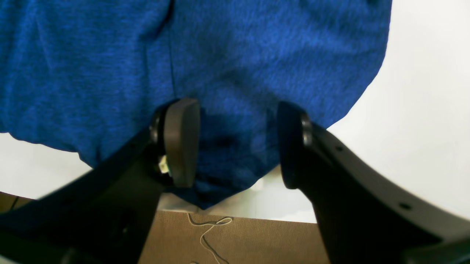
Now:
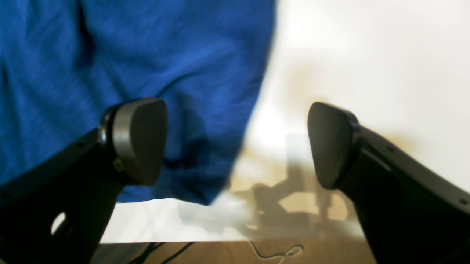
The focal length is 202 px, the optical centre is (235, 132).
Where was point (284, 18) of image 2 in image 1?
[390, 55]
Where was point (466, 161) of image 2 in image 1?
[442, 186]
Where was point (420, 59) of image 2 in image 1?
[450, 118]
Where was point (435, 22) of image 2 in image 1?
[468, 97]
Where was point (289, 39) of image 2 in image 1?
[385, 73]
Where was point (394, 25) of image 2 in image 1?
[449, 91]
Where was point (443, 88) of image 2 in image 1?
[452, 140]
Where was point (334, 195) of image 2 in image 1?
hidden
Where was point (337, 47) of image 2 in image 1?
[412, 92]
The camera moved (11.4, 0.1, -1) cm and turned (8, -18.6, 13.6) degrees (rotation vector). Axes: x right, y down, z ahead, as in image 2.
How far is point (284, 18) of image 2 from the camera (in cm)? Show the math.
Same point in image 1: (390, 55)
Lens distortion: small
With the camera's turn undone = (390, 55) rotated by (-8, 18.6, -13.6) degrees = (485, 11)
Shift in x = 485 − 284 = 201 px
Pixels from centre = 485 − 235 = 250 px
Depth = (focal length × move right − pixels from centre × move ahead) ÷ shift = (202 × 11.4 − 250 × (-1)) ÷ 201 = (2302.8 − (-250)) ÷ 201 = 2552.8 ÷ 201 = 12.7 cm
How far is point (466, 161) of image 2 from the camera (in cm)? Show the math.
Same point in image 1: (442, 186)
Lens distortion: too large to triangulate
Depth by eye ≈ 11.8 cm
